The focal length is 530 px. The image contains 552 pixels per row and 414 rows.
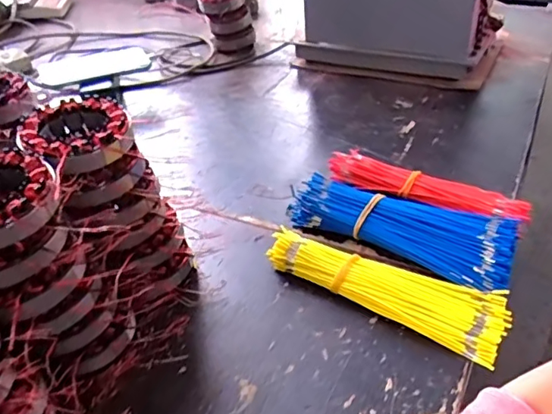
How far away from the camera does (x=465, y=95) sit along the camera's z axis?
836 mm

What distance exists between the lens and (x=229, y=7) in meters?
1.015

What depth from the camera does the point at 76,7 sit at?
137.6cm

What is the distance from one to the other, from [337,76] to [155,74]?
356mm

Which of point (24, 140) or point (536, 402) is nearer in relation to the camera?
point (536, 402)

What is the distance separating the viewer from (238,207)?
2.148 feet

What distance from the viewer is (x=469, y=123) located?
2.517ft

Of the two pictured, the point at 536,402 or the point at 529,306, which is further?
the point at 529,306

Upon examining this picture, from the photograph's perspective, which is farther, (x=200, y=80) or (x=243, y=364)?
(x=200, y=80)

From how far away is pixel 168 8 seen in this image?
121.9 cm

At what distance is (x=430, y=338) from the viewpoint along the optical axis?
0.468 m

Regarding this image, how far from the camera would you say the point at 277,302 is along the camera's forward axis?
1.733 feet

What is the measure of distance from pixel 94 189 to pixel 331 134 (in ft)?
1.361

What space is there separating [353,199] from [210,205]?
18.0 cm

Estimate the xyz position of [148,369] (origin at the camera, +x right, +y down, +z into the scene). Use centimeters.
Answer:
(-11.3, 14.5, 48.2)

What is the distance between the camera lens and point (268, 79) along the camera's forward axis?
967mm

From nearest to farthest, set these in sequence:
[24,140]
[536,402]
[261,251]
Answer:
1. [536,402]
2. [24,140]
3. [261,251]

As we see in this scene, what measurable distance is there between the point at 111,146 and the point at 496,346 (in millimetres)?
359

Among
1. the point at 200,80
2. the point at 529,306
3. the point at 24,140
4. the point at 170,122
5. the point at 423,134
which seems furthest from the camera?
the point at 529,306

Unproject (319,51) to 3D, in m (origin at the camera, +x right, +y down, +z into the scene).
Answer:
(0.078, -0.277, 0.944)

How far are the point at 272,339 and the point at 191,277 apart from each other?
11.8 centimetres

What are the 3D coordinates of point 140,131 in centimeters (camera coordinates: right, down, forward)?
(-20.9, -11.7, 83.9)

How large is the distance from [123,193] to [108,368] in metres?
0.158
